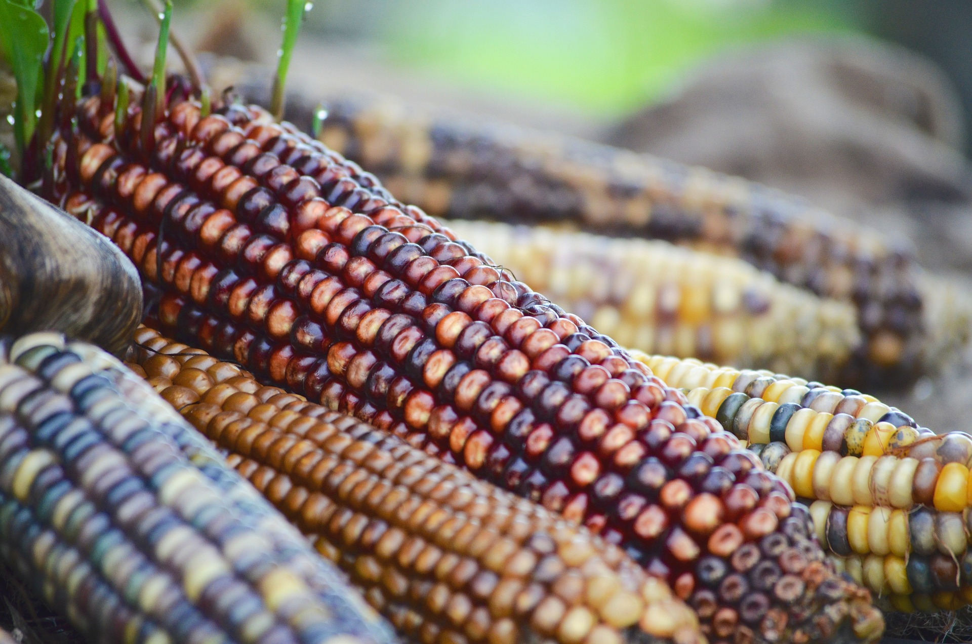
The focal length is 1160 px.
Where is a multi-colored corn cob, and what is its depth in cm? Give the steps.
Position in the image: (676, 297)
Edge pixels: (448, 224), (853, 346)
Size in pixels = √((853 - 448)² + (346 - 224)²) = 423 px
Physical size ≈ 11.0 cm
Depth = focal length × physical size / size in pixels = 1160 × 11.0 / 423 = 30.2 cm
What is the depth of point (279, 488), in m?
0.195
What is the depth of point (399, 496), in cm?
18.8
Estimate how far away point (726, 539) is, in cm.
18.6
